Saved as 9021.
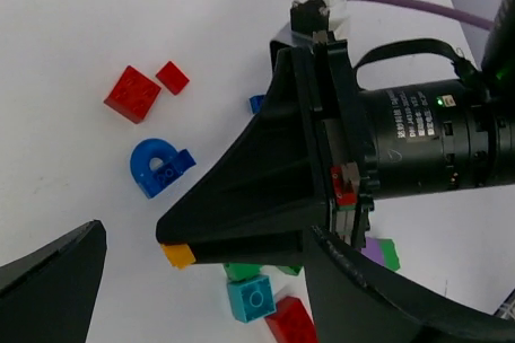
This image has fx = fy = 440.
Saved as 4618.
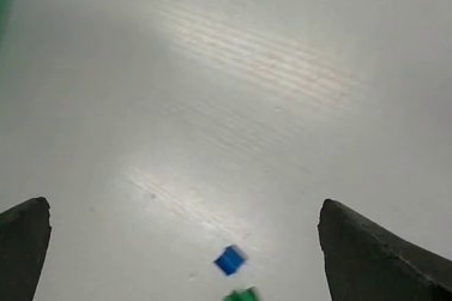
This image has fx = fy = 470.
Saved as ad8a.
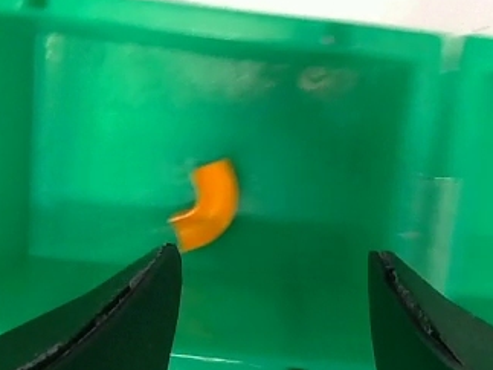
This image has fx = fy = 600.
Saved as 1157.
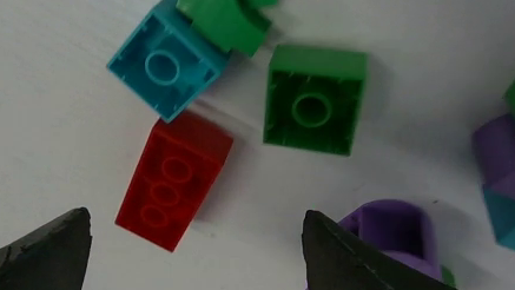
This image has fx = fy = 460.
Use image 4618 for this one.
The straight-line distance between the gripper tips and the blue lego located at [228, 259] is 21.5 centimetres.
